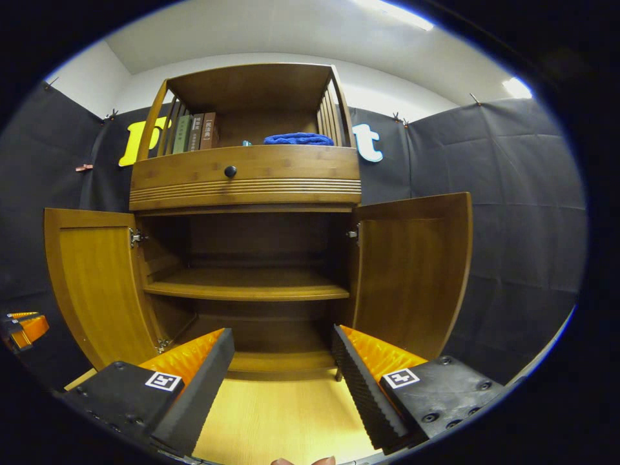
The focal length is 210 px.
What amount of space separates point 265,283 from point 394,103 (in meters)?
1.601

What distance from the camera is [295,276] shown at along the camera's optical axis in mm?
624

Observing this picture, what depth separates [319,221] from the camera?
849 millimetres

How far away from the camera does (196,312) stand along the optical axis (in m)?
0.726

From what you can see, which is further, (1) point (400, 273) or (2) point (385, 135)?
(2) point (385, 135)

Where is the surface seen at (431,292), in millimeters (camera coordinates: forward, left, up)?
(232, -165, -88)

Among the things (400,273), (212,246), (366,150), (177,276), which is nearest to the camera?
(400,273)

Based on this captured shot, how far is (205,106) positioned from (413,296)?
0.984 m

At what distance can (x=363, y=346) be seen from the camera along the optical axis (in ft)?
0.354

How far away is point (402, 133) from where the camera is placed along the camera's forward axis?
1175 millimetres

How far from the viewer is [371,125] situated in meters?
1.106

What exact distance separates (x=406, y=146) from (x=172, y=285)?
149.8 centimetres

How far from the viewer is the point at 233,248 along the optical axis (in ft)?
2.553

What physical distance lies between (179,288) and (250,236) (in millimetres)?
402

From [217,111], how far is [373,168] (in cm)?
87.6

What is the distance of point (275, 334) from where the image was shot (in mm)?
703

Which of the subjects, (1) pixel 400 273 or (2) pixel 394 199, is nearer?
(1) pixel 400 273

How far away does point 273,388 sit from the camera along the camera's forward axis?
18.29 inches

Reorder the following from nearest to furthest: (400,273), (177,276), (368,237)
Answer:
(400,273)
(368,237)
(177,276)

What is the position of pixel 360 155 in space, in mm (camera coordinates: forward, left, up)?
(1065, -295, 486)

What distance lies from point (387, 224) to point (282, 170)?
9.53 inches

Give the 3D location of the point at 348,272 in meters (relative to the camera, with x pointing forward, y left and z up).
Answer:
(0.500, -0.097, -0.111)

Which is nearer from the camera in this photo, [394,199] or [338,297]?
[338,297]
